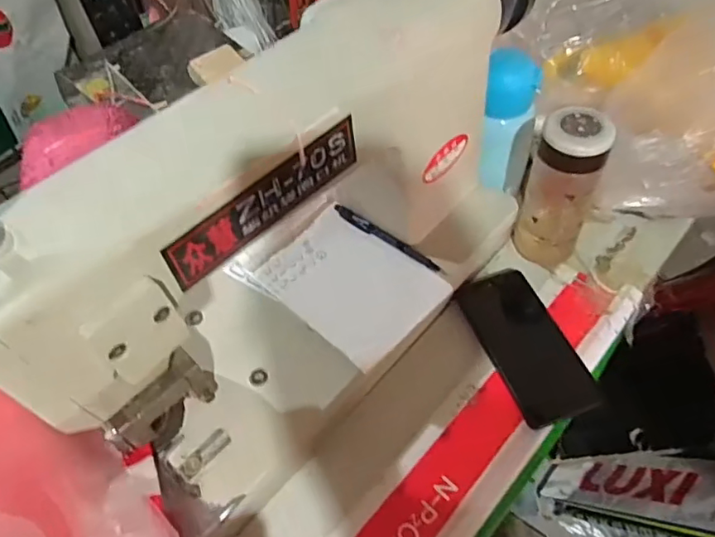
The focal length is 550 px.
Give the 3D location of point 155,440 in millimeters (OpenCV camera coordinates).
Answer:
(-174, 148, 472)

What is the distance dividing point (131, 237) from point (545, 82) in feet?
1.645

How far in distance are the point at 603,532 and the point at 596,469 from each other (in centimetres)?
12.7

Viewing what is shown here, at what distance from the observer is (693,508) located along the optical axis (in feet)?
2.720

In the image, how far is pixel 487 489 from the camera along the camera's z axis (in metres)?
0.481

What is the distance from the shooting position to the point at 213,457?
46.2 centimetres

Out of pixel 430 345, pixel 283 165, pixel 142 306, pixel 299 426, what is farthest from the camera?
pixel 430 345

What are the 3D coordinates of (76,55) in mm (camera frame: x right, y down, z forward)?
(-800, -607, 1560)

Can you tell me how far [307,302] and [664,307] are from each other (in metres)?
0.808

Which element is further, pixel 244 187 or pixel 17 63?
pixel 17 63

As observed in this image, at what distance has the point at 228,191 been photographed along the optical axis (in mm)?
346

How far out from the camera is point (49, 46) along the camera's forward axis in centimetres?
145.4

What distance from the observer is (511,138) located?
0.599 meters

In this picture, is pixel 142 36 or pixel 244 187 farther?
pixel 142 36

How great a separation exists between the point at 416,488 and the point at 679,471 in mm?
610

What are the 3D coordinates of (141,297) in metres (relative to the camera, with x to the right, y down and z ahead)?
(-0.130, 0.018, 0.328)

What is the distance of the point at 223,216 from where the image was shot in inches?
13.94

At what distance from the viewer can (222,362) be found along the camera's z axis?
51.5 cm

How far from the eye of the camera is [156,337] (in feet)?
1.145

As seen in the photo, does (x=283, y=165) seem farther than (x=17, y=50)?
No

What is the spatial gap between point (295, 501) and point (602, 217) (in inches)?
18.53

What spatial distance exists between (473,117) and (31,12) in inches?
52.41

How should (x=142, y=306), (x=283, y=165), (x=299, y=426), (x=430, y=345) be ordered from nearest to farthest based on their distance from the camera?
1. (x=142, y=306)
2. (x=283, y=165)
3. (x=299, y=426)
4. (x=430, y=345)
